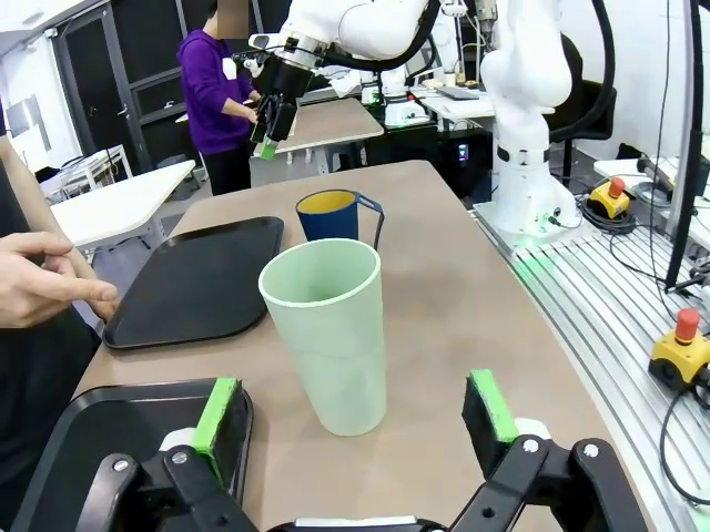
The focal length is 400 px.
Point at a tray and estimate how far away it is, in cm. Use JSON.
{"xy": [195, 288], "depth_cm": 59.3}
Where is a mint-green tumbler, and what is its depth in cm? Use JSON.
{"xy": [322, 287], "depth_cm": 33.4}
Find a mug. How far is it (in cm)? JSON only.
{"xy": [331, 216], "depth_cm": 47.3}
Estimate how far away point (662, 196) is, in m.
0.795
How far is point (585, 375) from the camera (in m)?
0.513
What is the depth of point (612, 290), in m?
0.651
